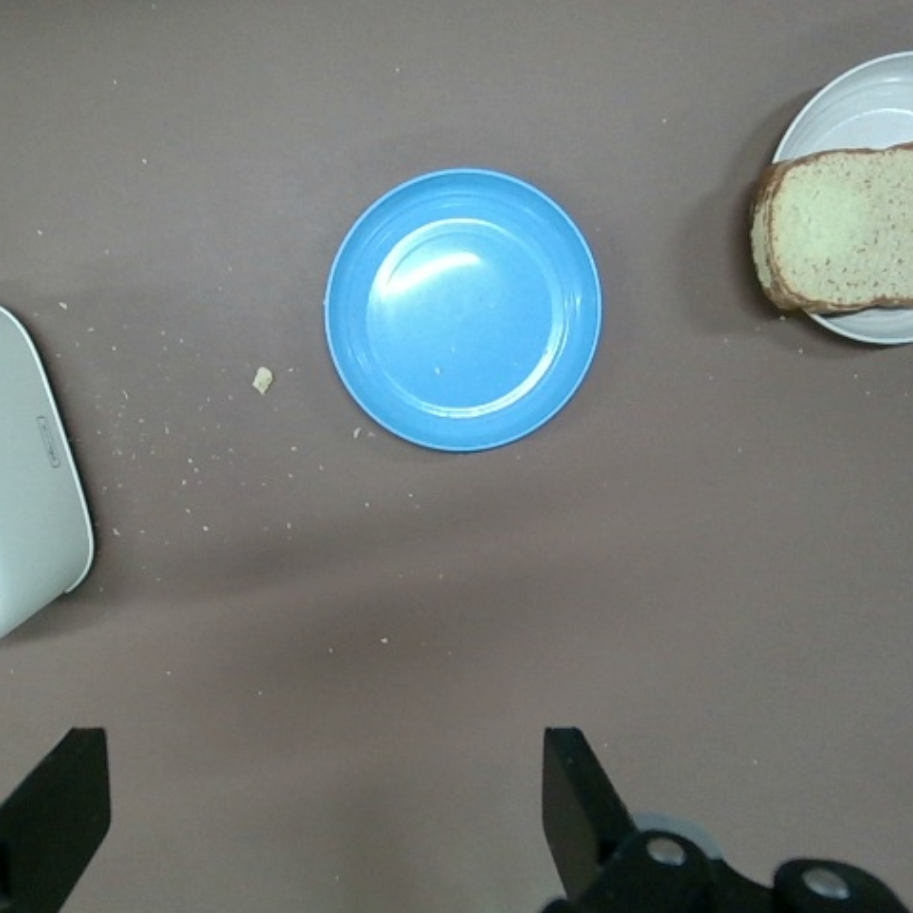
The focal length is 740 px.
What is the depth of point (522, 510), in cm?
57.2
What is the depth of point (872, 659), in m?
0.59
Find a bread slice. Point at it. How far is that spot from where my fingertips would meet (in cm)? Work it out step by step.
Where the fingertips would meet: pixel (328, 742), depth: about 16.4 cm
Bread slice: pixel (845, 217), depth: about 50.6 cm
Ahead = object depth - fingertip depth = 50.6 - 16.4 = 34.2 cm
Right of the fingertips: about 33.6 cm
Down from the fingertips: about -23.3 cm
Straight-line distance = sqrt(ahead^2 + right^2 + down^2) = sqrt(34.2^2 + 33.6^2 + (-23.3)^2) = 53.3 cm
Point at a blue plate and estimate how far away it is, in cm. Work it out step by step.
Pixel: (465, 290)
Opposite edges: (463, 170), (463, 449)
Apparent size = 449 - 170 = 279 px
Actual size: about 19.9 cm
Depth = focal length * actual size / apparent size = 740 * 19.9 / 279 = 52.8 cm
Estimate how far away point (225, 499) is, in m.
0.57
